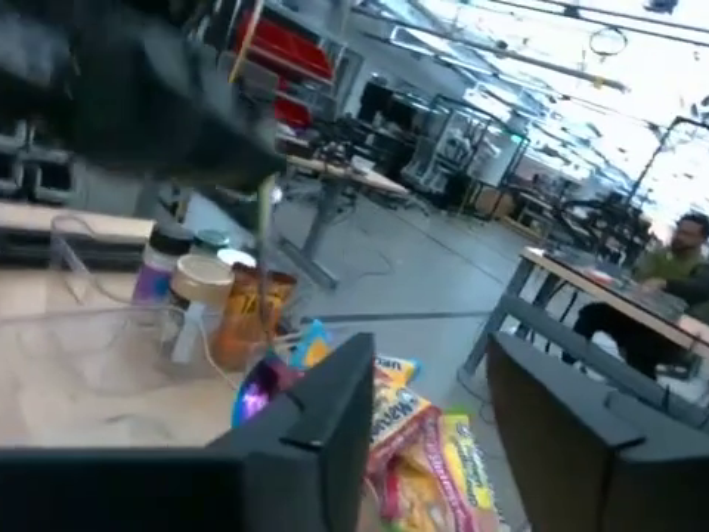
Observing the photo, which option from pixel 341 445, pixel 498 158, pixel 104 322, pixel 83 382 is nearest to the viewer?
pixel 341 445

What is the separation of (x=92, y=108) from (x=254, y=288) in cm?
34.9

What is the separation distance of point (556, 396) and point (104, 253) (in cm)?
66.6

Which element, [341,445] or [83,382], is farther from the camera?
[83,382]

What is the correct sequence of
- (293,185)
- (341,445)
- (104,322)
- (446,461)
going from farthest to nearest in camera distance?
1. (293,185)
2. (104,322)
3. (446,461)
4. (341,445)

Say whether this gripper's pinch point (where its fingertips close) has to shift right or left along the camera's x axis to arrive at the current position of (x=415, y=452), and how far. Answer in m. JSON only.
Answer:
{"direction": "right", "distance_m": 0.031}

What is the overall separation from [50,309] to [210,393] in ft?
0.62

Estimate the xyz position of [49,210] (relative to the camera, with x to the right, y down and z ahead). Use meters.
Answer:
(-0.434, -0.079, 0.700)

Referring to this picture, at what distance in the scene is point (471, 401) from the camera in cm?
251.5

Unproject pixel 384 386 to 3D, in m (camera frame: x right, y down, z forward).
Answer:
(0.026, 0.100, 0.394)

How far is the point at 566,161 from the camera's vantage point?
487.4 cm

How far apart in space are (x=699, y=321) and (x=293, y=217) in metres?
2.88

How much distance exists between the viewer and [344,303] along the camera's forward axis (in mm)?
3015

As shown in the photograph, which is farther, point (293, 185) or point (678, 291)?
point (293, 185)

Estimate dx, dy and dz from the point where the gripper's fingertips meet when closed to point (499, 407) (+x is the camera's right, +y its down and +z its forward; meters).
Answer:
(0.012, 0.009, -0.015)

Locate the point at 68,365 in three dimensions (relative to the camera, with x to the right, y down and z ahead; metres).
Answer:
(-0.268, 0.094, 0.460)

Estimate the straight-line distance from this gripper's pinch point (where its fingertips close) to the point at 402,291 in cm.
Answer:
353.7

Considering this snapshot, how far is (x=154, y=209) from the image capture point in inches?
103.73

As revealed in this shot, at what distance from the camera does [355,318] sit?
9.428 feet

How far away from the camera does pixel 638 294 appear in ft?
7.51

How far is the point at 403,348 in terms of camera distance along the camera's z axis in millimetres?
2776

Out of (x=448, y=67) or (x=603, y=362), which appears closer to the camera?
(x=603, y=362)

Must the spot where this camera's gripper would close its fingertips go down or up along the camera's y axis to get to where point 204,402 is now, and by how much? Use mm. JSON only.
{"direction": "down", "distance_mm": 118}

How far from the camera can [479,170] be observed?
538.2 cm

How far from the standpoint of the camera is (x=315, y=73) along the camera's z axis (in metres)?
4.92

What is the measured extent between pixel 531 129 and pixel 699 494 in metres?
5.51

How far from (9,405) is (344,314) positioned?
2501 millimetres
